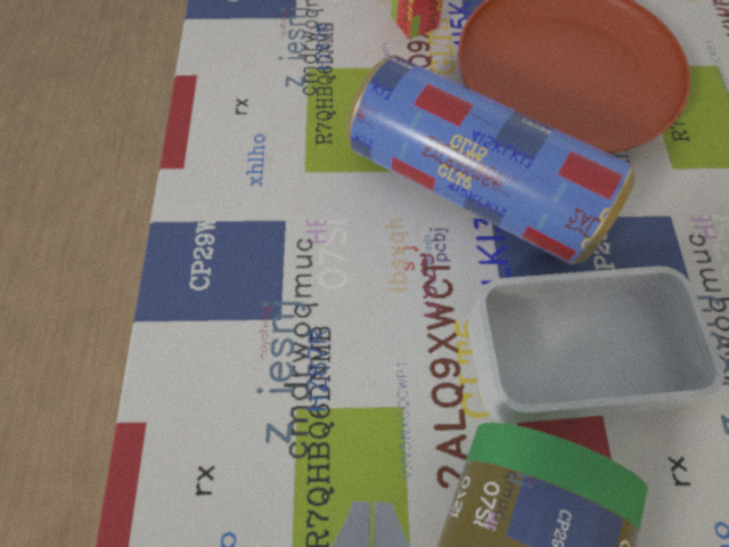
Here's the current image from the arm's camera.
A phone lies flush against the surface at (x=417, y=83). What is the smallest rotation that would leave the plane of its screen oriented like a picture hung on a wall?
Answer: ~87 degrees
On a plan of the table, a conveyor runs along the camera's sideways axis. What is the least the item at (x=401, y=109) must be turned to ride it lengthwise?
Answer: ~32 degrees
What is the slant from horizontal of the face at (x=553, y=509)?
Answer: ~12 degrees
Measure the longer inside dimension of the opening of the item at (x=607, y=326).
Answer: ~9.2 cm
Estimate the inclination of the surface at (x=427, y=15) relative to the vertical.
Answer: ~0 degrees
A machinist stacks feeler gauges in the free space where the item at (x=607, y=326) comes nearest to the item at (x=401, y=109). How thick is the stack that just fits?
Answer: ~0.7 cm
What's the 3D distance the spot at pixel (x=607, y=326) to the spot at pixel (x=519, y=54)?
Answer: ~17.9 cm
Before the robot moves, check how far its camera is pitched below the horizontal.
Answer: ~65 degrees
